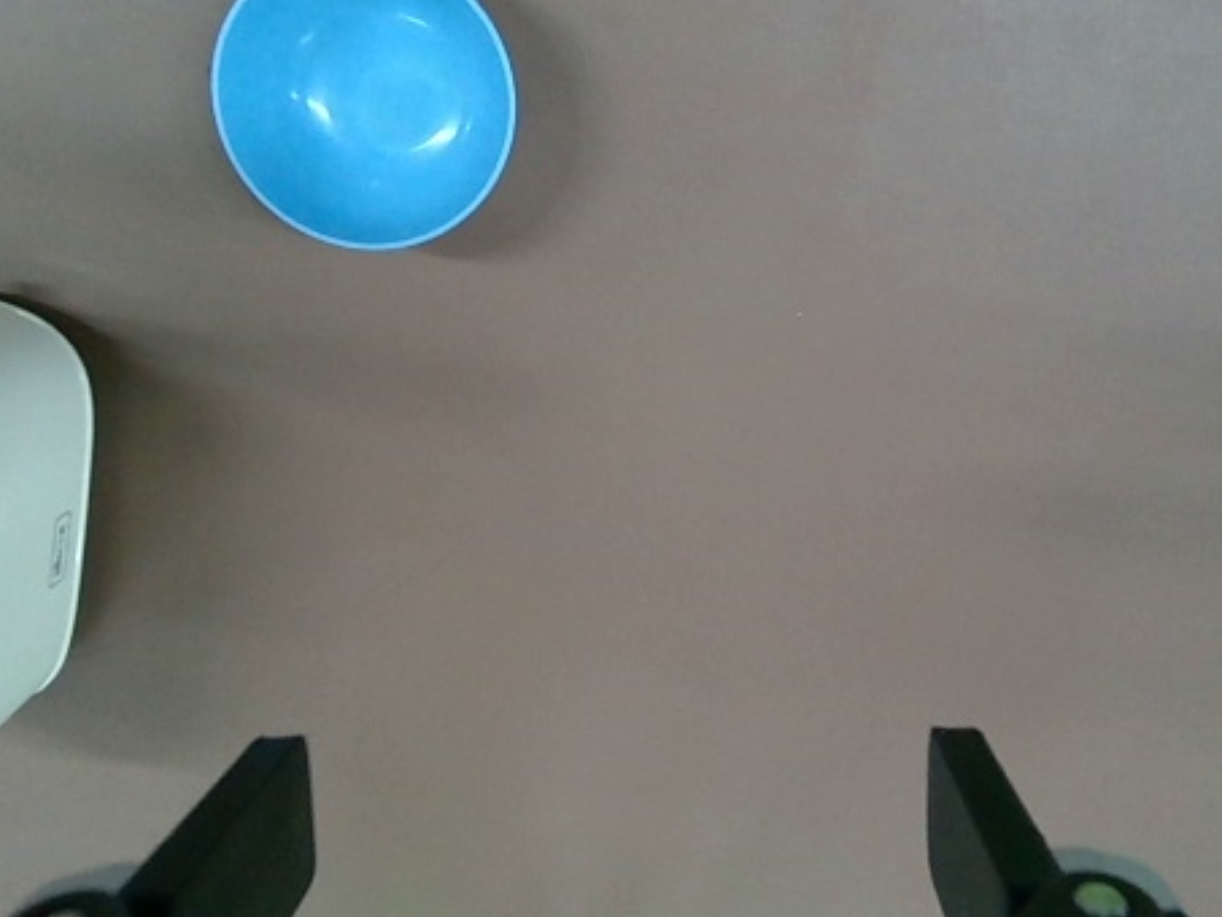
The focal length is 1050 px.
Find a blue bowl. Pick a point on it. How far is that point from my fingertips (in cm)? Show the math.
Where the fingertips would meet: at (625, 752), depth ≈ 16.4 cm
Blue bowl: at (362, 82), depth ≈ 51.1 cm
Forward = object depth - fingertip depth = 51.1 - 16.4 = 34.7 cm
Right of the fingertips ≈ -15.0 cm
Down from the fingertips ≈ -19.7 cm
Total distance = √(forward² + right² + down²) = √(34.7² + (-15.0)² + (-19.7)²) = 42.6 cm
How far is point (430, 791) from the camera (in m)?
0.629
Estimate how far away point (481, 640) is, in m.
0.603
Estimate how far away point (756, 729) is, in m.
0.625
